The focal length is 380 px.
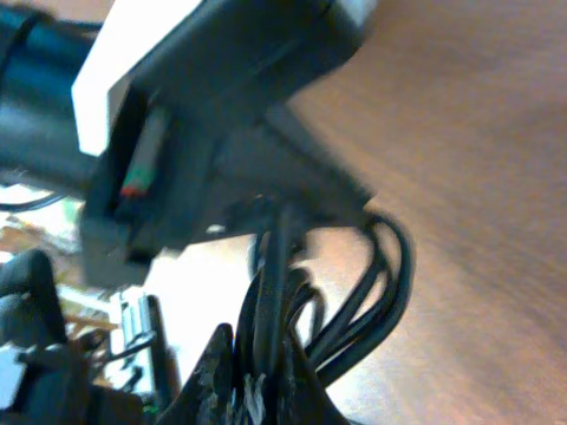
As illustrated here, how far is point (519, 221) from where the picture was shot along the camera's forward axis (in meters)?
0.283

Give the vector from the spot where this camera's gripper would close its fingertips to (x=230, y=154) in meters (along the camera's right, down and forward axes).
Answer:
(-0.011, -0.052, 0.019)

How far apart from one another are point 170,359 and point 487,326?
0.365 meters

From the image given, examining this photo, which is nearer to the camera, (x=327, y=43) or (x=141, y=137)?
(x=327, y=43)

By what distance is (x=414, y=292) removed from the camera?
30.9 cm

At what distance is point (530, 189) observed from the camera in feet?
0.947

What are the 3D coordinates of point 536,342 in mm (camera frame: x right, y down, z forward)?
(154, 80, 240)

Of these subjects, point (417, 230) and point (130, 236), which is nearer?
point (130, 236)

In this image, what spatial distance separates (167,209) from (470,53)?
15.72 inches

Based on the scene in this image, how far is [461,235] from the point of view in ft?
1.004

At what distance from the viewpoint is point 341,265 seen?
37.0cm

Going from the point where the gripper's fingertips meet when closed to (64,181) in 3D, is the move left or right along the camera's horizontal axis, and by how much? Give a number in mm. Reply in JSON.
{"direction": "left", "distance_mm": 61}

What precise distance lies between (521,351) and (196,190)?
0.238m

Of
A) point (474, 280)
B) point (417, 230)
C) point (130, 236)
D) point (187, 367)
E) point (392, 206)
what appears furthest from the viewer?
point (187, 367)

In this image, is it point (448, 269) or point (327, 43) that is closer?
point (327, 43)

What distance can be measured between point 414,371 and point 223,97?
0.262 meters

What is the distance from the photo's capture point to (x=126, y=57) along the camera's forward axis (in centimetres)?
7.9

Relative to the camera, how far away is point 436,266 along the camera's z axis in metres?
0.307

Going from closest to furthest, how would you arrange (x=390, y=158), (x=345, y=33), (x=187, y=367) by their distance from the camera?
(x=345, y=33), (x=390, y=158), (x=187, y=367)

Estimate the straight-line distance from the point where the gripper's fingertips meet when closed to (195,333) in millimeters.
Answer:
401

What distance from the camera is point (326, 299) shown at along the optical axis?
0.362 m

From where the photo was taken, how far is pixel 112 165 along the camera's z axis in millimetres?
99

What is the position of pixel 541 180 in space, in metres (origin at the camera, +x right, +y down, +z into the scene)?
(0.188, -0.024, 0.287)

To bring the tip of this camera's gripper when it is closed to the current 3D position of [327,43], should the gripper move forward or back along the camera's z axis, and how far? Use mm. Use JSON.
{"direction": "back", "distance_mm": 25}

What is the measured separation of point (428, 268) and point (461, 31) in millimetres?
276

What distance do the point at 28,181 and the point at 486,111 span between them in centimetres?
35.7

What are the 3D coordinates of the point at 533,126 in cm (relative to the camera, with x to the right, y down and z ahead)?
(19.7, -6.8, 31.1)
